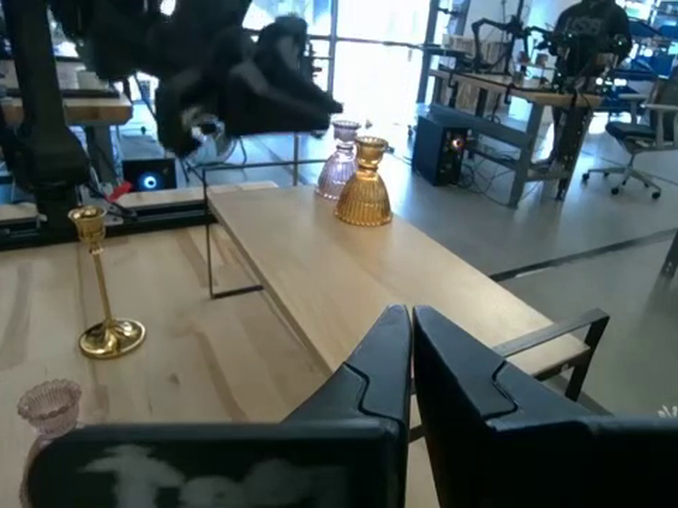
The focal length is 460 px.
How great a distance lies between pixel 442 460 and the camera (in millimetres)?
79

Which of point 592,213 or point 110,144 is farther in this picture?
point 592,213

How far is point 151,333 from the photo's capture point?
1.831ft

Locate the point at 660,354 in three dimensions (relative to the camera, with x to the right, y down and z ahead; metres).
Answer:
(1.431, 0.450, 1.921)

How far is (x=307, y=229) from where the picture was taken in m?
0.50

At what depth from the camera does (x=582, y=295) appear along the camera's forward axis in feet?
7.67

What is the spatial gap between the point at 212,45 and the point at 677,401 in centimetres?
207.2

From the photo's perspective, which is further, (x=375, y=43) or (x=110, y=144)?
(x=375, y=43)

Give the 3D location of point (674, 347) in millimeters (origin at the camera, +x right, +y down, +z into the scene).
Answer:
(1542, 432, 1977)

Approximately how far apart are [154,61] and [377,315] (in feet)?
0.87

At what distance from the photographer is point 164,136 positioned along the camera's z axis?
31.8cm

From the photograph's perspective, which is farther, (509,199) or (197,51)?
(509,199)

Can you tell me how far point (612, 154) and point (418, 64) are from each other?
2184mm

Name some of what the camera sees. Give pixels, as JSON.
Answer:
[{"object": "pink glass holder", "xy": [338, 160]}, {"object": "amber glass holder", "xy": [366, 184]}]

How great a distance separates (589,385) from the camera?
5.701 feet

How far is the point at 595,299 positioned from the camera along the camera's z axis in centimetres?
230.1

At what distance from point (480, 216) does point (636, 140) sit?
5.238 feet

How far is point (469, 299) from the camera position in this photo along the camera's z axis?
397 mm
